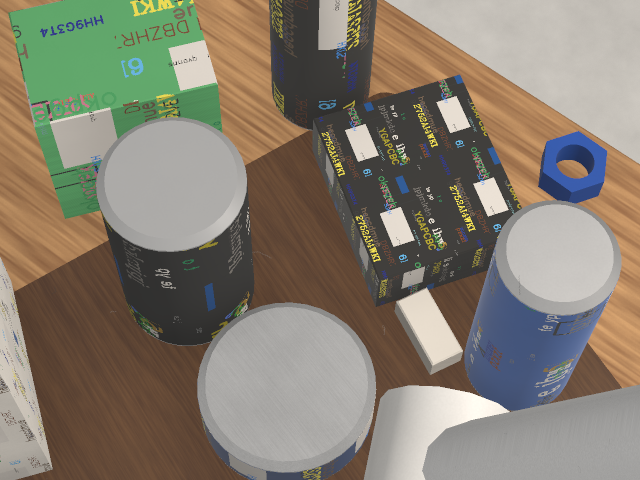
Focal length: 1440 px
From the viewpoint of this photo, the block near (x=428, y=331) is 715 millimeters away.
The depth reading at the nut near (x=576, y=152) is 766 millimeters.
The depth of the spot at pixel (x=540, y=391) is 684 millimeters.
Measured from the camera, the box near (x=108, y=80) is 677 millimeters away.
